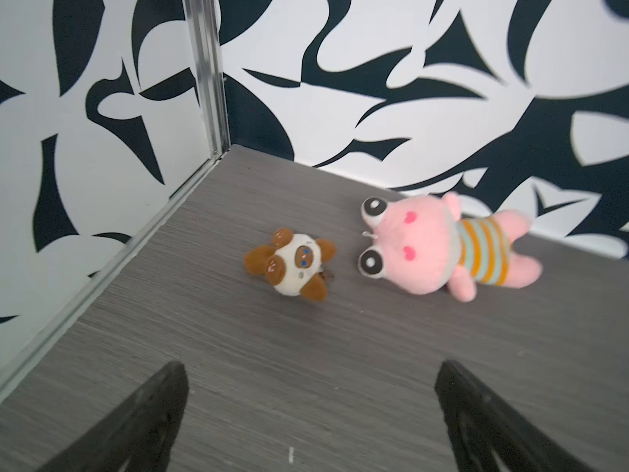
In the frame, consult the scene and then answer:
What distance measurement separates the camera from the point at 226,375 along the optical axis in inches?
10.01

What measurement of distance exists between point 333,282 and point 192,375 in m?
0.18

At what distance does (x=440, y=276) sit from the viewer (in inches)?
11.78

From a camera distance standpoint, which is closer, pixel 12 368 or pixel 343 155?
pixel 12 368

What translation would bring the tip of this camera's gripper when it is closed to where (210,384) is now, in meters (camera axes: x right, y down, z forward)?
(-0.094, 0.082, 0.151)

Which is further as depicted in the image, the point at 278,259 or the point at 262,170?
the point at 262,170

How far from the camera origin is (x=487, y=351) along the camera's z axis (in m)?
0.31

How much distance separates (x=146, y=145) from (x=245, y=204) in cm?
16.9

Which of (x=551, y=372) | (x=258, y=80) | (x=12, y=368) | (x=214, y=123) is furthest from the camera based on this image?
(x=214, y=123)

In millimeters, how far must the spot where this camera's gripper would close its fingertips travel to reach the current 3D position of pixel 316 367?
190

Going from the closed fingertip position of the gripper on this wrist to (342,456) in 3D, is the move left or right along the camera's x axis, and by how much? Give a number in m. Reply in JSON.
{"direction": "right", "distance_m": 0.026}

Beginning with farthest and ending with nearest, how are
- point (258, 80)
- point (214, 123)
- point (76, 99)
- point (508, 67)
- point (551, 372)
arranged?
point (214, 123)
point (258, 80)
point (508, 67)
point (551, 372)
point (76, 99)

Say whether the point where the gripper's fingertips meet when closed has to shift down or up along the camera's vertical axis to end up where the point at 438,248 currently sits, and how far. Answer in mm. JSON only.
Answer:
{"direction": "up", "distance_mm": 35}

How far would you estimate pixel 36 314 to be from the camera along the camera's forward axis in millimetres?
284

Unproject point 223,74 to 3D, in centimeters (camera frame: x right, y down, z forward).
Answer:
(-16.0, -26.7, 45.1)

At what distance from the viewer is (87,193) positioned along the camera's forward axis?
0.32m

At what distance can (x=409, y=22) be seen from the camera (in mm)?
345

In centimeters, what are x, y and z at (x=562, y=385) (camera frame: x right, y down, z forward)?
(26.7, 15.0, 29.7)

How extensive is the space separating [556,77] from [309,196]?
1.190ft

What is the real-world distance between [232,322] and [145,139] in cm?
29.2

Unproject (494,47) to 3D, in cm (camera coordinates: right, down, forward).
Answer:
(23.3, -23.1, 34.2)

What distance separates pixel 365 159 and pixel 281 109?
17.5 cm

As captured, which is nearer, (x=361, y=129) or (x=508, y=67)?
(x=508, y=67)

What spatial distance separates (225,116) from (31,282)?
366 mm

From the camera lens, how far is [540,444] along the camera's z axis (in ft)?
0.21

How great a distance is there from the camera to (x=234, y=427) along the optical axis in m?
0.23

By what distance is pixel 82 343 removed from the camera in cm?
25.5
